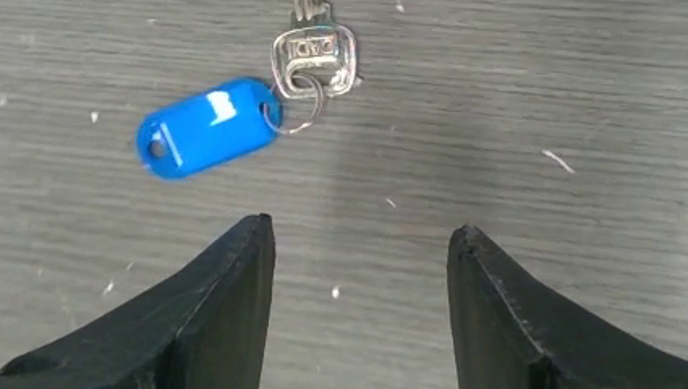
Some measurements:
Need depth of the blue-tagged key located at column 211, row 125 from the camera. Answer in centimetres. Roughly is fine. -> 21 centimetres
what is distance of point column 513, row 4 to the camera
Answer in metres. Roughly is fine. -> 0.18 metres
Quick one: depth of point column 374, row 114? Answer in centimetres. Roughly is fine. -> 20 centimetres
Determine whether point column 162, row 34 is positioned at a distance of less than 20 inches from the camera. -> yes
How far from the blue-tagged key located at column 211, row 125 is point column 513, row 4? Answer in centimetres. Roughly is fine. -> 9 centimetres
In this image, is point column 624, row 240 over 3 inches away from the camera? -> yes
